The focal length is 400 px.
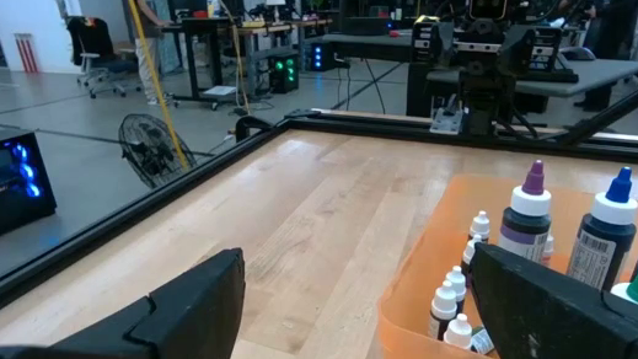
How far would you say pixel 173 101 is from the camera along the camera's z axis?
413.9cm

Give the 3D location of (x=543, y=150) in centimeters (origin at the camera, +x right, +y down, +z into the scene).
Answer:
(37.9, -4.9, 66.9)

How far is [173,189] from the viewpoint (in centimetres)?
52.9

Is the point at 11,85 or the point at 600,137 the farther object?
the point at 11,85

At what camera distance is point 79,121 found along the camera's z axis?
3621 millimetres

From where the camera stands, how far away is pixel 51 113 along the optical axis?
3804 mm

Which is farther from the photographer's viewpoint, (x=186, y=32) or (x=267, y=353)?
(x=186, y=32)

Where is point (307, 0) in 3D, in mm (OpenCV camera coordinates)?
(-137, -2181, 4876)

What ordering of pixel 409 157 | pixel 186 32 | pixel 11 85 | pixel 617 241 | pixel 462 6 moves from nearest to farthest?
pixel 617 241 < pixel 462 6 < pixel 409 157 < pixel 186 32 < pixel 11 85

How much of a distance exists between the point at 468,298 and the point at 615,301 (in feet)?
0.98

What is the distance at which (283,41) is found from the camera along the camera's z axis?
472.0 cm

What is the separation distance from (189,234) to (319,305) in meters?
0.19

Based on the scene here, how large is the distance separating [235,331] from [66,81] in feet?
19.08

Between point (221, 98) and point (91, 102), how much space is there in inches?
60.77

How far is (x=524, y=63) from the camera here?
495 millimetres

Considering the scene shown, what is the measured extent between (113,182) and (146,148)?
1.919 ft

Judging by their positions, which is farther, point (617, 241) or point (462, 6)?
point (462, 6)

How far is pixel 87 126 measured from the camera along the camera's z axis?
3456mm

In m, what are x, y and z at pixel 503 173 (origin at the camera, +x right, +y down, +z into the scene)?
(0.277, -0.008, 0.597)

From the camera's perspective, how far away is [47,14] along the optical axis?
4745mm

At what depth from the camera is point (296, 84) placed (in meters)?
4.46

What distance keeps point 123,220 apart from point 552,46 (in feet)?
1.82

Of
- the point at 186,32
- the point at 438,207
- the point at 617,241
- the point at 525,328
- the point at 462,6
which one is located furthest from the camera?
the point at 186,32
